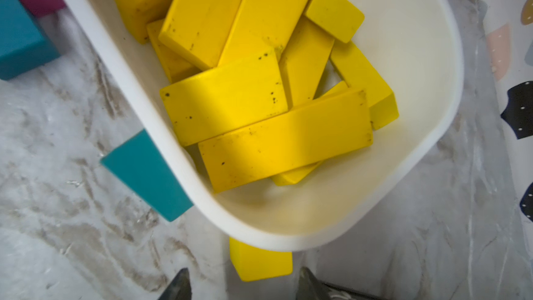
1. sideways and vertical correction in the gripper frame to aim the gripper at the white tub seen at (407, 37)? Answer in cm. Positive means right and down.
9.8, -9.5
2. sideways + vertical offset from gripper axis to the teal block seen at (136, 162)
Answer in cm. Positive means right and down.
-5.0, -4.6
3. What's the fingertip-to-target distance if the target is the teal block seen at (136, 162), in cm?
7.1
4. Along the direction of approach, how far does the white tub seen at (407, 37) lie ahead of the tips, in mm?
82
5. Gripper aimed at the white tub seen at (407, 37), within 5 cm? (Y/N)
N
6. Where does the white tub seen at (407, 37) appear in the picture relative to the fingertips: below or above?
above
